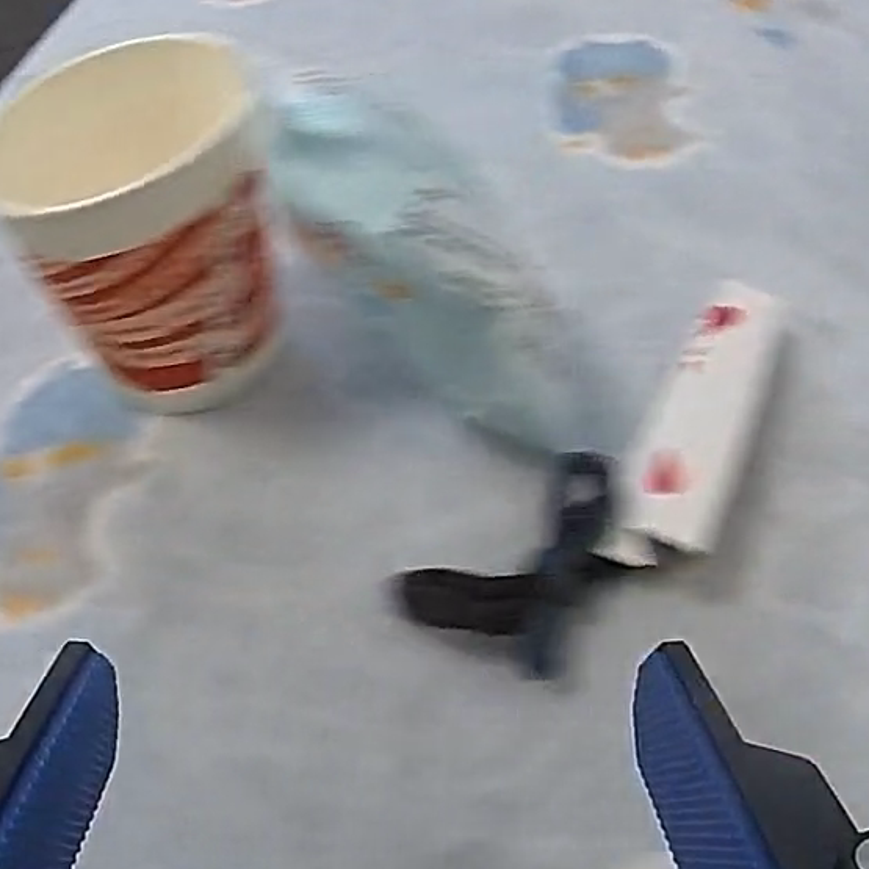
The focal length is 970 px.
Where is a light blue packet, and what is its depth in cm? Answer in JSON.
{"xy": [373, 190], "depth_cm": 16.5}
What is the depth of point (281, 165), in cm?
17.7
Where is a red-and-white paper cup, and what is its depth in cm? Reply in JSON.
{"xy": [174, 302], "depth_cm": 21.9}
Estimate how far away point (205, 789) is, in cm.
19.0
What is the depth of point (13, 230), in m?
0.199
